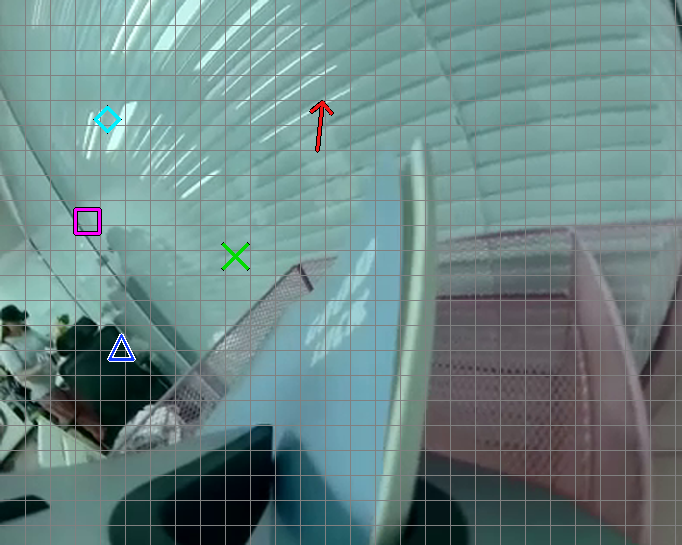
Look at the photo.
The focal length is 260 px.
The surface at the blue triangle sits 1211 mm from the camera.
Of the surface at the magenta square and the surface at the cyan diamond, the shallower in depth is the surface at the cyan diamond.
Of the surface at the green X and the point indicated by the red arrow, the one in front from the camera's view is the point indicated by the red arrow.
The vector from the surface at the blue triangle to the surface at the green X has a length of 1515 mm.
